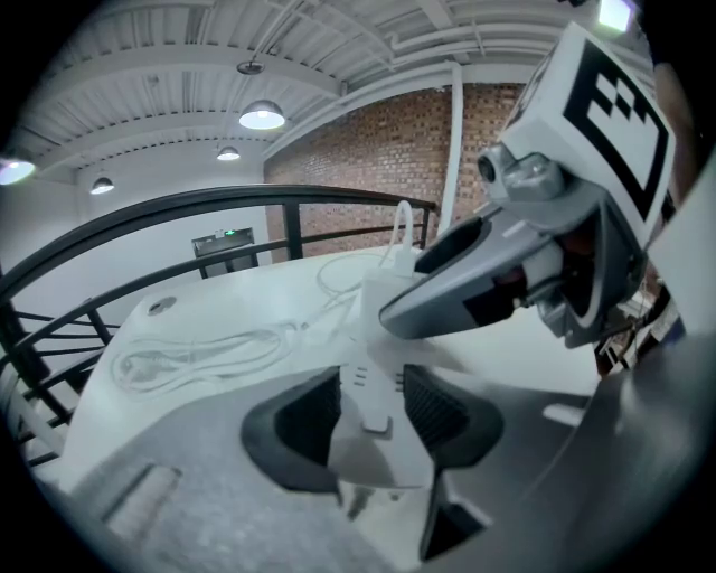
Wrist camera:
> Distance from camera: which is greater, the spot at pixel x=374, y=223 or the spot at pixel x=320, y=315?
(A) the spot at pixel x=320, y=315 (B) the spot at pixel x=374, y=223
B
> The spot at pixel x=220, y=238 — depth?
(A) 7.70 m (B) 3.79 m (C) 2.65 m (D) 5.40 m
B
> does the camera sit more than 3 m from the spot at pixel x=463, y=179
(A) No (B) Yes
A
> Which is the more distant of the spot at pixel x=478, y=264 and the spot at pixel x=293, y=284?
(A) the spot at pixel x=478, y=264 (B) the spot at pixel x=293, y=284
B
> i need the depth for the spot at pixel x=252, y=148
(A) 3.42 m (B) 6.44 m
A
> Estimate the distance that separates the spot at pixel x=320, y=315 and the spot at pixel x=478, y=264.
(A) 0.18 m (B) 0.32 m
A
